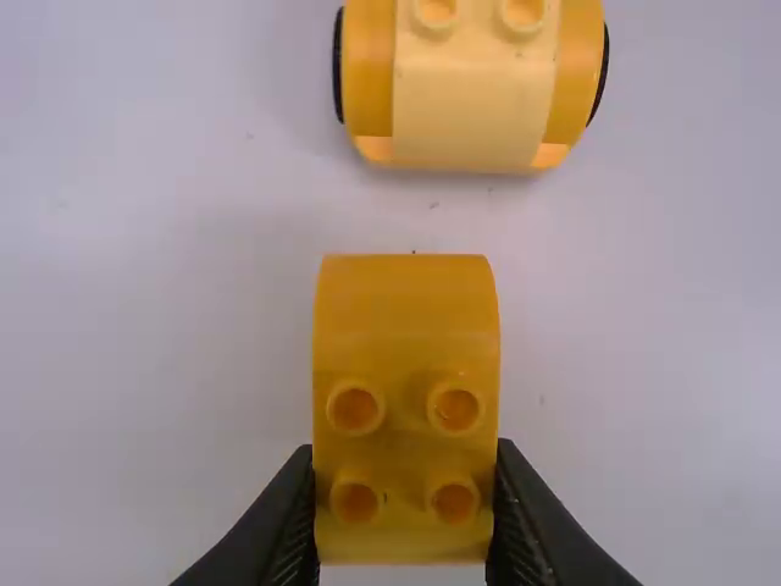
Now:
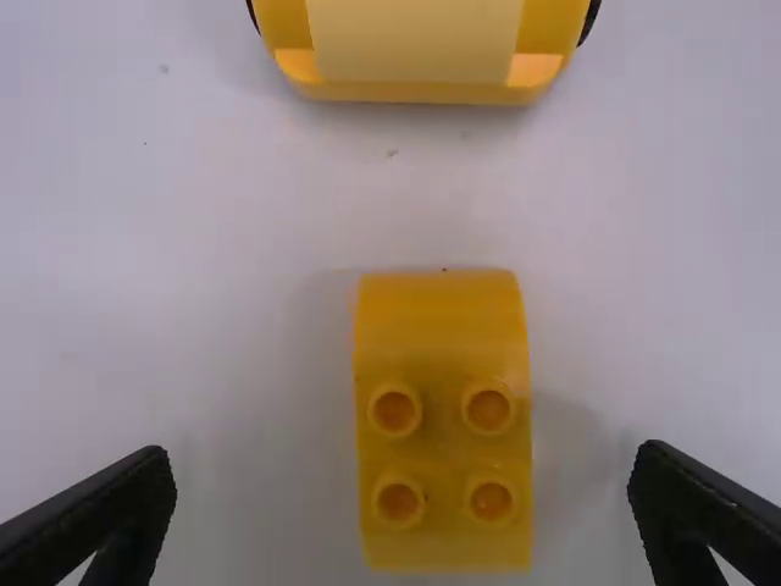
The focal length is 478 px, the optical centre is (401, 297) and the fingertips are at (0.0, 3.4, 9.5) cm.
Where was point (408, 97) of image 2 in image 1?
[453, 169]
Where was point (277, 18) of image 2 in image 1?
[363, 114]
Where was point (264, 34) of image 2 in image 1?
[347, 124]
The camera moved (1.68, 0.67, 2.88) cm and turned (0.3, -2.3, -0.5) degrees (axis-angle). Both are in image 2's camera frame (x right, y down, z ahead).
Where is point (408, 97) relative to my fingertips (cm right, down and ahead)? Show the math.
In image 1: (453, 169)
Lens distortion: small
Without the rotation = (453, 169) rotated by (-0.3, 2.3, 0.5) degrees = (474, 172)
Shift in y = 172 - 97 = 75 px
Pixels from centre = 172 - 297 = -125 px
Depth = (focal length * move down - pixels from centre * move ahead) / shift = (478 * 0.67 - (-125) * 2.88) / 75 = (320.26 - (-360)) / 75 = 680.26 / 75 = 9.1 cm
Right of the camera = (x - centre x) * depth / focal length = (408 - 401) * 9.1 / 478 = 0.1 cm
Down from the camera = (y - centre y) * depth / focal length = (97 - 297) * 9.1 / 478 = -3.8 cm
Offset = (right, down, depth) - fingertips = (0.1, -3.8, 9.1) - (0.0, 3.4, 9.5) = (0.1, -7.2, -0.4) cm
Between the fingers? no
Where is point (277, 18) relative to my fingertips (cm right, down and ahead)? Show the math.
In image 1: (363, 114)
Lens distortion: small
Without the rotation = (363, 114) rotated by (-0.3, 2.3, 0.5) degrees = (384, 117)
Shift in x = 384 - 277 = 107 px
Pixels from centre = 384 - 401 = -17 px
Depth = (focal length * move right - pixels from centre * move ahead) / shift = (478 * 1.68 - (-17) * 2.88) / 107 = (803.04 - (-48.96)) / 107 = 852 / 107 = 8.0 cm
Right of the camera = (x - centre x) * depth / focal length = (277 - 401) * 8.0 / 478 = -2.1 cm
Down from the camera = (y - centre y) * depth / focal length = (18 - 297) * 8.0 / 478 = -4.7 cm
Offset = (right, down, depth) - fingertips = (-2.1, -4.7, 8.0) - (0.0, 3.4, 9.5) = (-2.1, -8.1, -1.5) cm
Between the fingers? no
